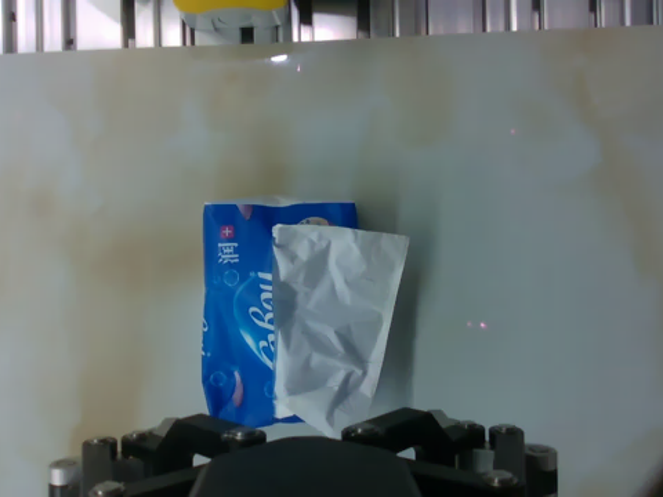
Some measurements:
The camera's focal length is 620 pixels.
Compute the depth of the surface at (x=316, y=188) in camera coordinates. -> Roughly 425 mm
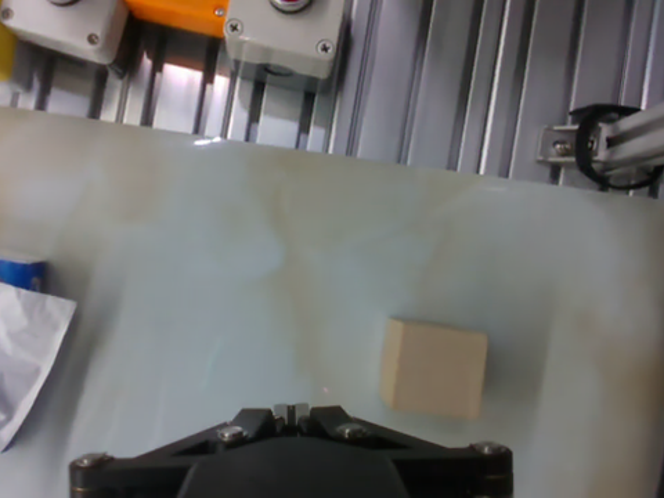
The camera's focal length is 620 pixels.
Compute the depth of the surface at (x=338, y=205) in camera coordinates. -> Roughly 484 mm
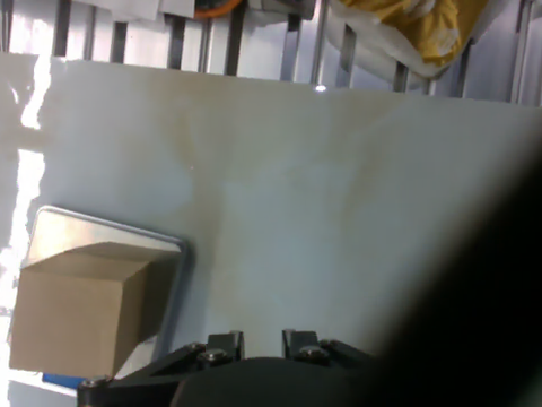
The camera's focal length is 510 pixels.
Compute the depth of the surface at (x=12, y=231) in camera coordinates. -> Roughly 370 mm
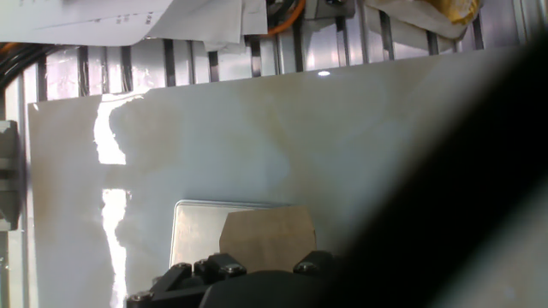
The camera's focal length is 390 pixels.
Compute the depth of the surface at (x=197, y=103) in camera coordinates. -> Roughly 356 mm
